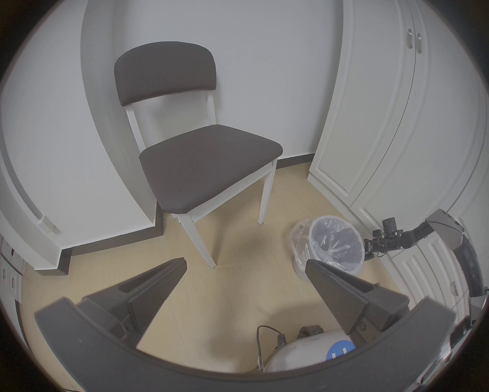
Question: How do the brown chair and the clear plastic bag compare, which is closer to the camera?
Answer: The brown chair.

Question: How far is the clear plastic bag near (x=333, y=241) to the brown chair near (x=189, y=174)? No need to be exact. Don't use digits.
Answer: Five hundred seventy-one millimetres.

